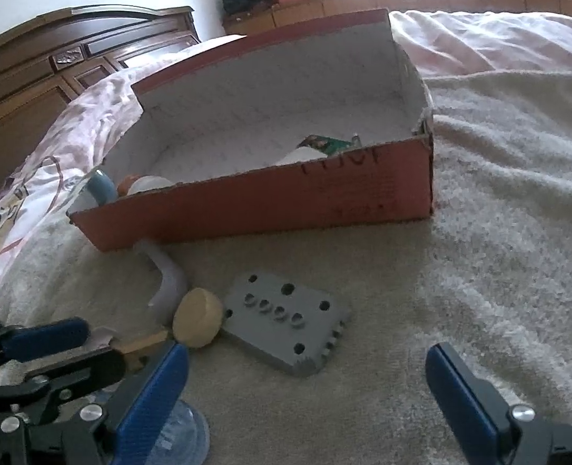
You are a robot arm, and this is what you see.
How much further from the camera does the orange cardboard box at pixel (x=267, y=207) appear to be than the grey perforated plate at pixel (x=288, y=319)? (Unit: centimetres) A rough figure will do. 3 cm
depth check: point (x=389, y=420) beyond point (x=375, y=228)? no
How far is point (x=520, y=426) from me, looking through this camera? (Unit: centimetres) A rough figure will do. 5 cm
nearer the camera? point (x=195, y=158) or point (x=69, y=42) point (x=195, y=158)
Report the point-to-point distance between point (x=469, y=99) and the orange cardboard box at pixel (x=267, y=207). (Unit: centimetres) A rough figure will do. 21 cm
